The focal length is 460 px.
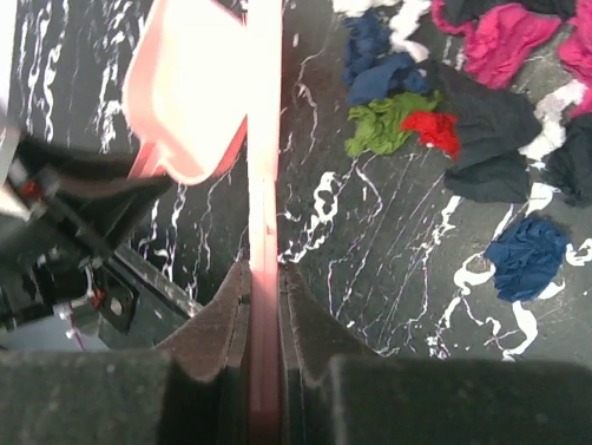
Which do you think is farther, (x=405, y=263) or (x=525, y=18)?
(x=405, y=263)

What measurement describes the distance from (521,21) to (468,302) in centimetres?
19.2

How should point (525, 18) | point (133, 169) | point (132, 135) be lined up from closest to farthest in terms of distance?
point (525, 18) < point (133, 169) < point (132, 135)

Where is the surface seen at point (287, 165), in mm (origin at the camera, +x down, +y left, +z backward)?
(-50, 8, -409)

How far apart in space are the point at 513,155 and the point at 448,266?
0.092 m

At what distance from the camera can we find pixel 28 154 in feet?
1.035

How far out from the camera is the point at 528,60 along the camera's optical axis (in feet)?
0.975

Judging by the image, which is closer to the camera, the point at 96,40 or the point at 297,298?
the point at 297,298

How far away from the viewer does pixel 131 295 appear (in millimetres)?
563

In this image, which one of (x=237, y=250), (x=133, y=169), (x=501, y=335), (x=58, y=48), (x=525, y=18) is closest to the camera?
(x=525, y=18)

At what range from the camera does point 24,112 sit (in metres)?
0.638

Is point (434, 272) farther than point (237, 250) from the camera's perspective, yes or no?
No

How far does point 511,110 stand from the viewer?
0.267 metres

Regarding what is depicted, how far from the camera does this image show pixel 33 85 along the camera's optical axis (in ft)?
2.010

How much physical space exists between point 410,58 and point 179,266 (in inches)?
12.81

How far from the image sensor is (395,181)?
0.359 meters

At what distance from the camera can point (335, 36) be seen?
36.4 cm

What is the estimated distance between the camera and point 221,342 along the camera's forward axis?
0.083 metres

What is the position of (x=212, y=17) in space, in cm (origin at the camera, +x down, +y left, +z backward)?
(-16.7, 6.8, -36.7)

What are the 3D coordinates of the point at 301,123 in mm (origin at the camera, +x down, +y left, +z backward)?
(-85, -4, -395)

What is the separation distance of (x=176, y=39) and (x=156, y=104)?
0.062 metres

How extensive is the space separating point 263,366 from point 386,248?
0.277 meters

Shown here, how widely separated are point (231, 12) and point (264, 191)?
13.31 inches
